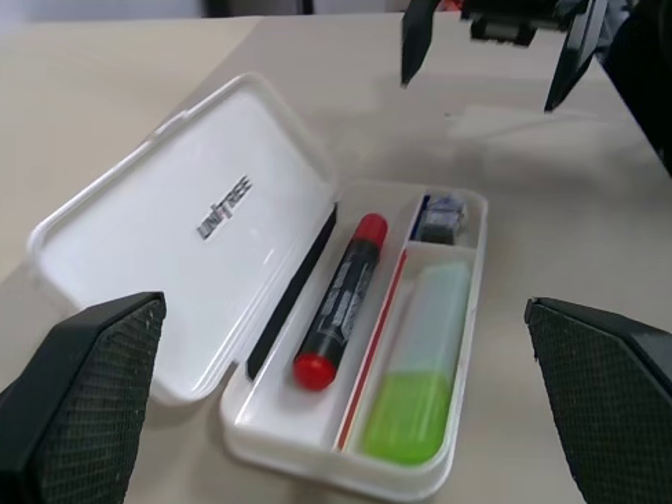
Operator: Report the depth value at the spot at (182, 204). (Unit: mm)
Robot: It's 228mm away.
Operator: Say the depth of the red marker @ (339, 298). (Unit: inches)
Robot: I'd say 9.8in.
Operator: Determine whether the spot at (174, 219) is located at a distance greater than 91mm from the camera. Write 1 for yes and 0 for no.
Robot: 1
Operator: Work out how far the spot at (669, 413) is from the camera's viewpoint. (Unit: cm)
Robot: The depth is 6.5cm.
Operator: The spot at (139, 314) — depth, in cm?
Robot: 8.9cm or so.
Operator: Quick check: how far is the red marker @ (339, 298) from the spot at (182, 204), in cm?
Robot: Best guess: 8.1cm.
